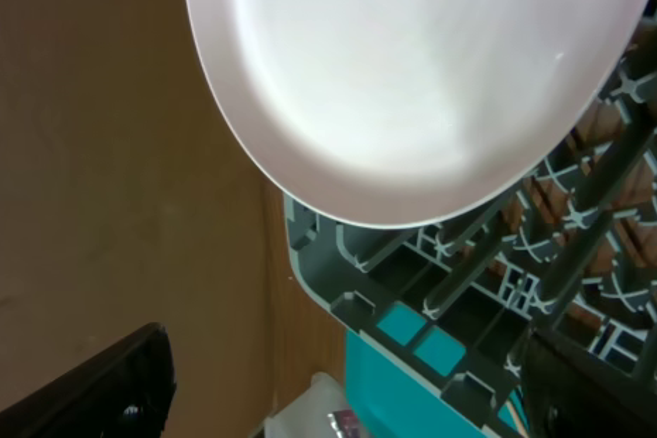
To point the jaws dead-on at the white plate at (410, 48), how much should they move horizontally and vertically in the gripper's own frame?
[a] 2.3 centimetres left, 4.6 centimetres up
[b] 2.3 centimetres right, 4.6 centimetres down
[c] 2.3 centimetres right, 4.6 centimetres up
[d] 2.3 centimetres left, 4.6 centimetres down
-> c
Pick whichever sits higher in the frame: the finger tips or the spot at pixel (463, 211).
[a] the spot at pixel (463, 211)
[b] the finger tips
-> a
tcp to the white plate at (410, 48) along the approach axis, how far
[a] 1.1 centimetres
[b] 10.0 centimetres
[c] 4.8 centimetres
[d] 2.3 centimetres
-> b
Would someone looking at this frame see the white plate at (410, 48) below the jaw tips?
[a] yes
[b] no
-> b
